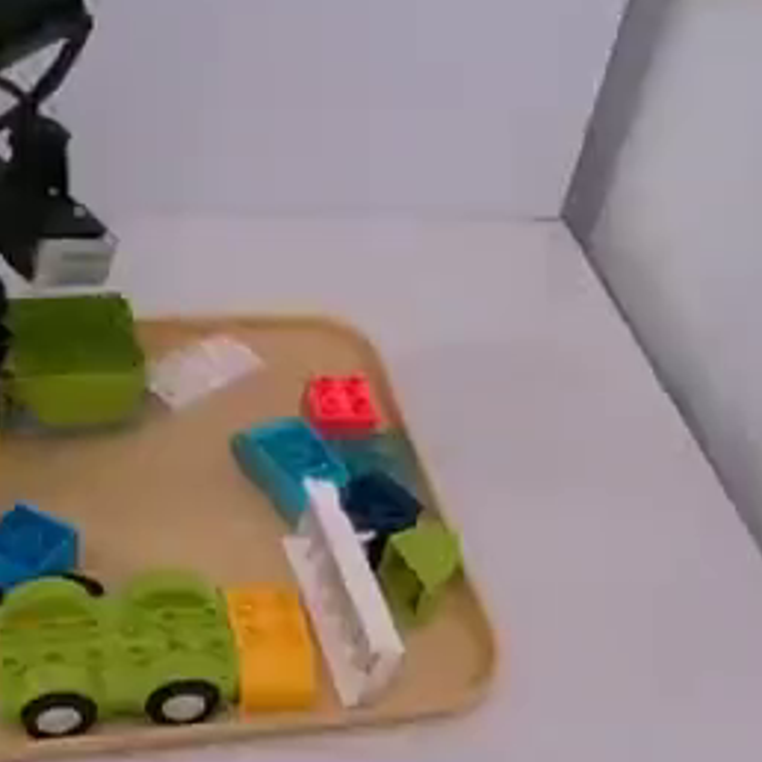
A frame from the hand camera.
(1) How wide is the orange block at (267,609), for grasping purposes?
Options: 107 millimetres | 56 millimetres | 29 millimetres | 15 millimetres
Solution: 29 millimetres
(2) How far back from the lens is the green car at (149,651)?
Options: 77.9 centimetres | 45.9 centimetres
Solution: 45.9 centimetres
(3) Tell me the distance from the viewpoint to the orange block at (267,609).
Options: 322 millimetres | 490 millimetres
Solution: 490 millimetres
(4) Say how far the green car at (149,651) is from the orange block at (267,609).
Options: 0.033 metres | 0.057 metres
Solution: 0.057 metres
